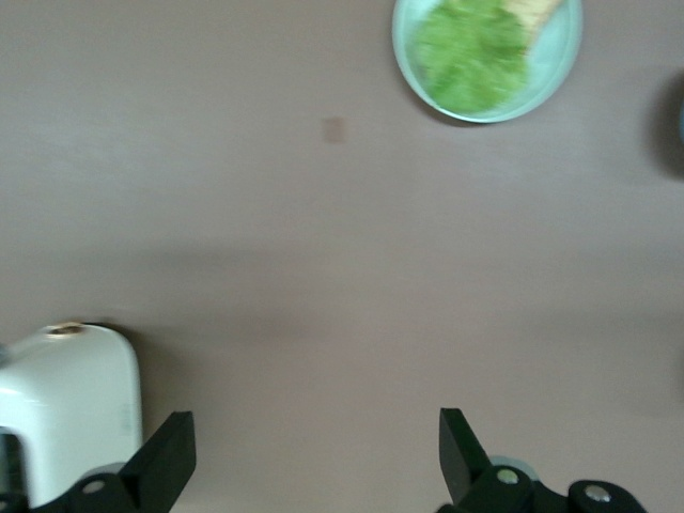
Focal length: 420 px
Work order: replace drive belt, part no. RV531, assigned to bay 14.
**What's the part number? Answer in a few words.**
RV531

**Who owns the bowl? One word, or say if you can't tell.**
Unknown

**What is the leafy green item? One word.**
Lettuce

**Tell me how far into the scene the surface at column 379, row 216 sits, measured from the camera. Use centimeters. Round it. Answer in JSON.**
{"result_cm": 52}

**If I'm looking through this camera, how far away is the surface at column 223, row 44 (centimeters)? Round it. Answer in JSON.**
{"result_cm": 49}

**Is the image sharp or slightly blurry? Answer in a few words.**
Slightly blurry

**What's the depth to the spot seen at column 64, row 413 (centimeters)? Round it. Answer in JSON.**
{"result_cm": 43}

